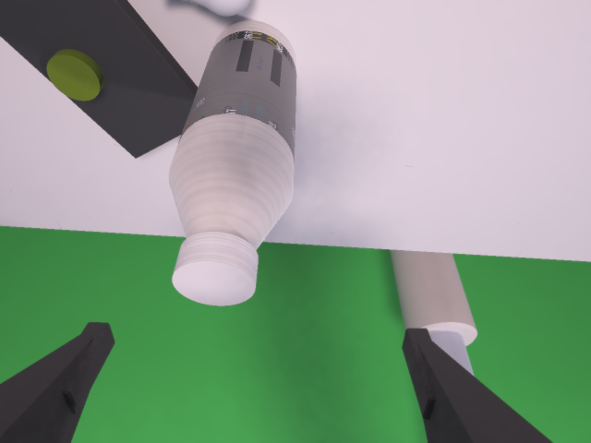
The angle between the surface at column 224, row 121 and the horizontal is 90 degrees.
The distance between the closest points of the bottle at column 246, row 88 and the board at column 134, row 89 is 15 millimeters.
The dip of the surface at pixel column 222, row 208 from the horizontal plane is 66 degrees.
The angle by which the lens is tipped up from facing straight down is 48 degrees.
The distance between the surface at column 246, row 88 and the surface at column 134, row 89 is 114 millimeters.
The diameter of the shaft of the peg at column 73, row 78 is 31 millimeters.
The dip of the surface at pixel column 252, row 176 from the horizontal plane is 66 degrees.
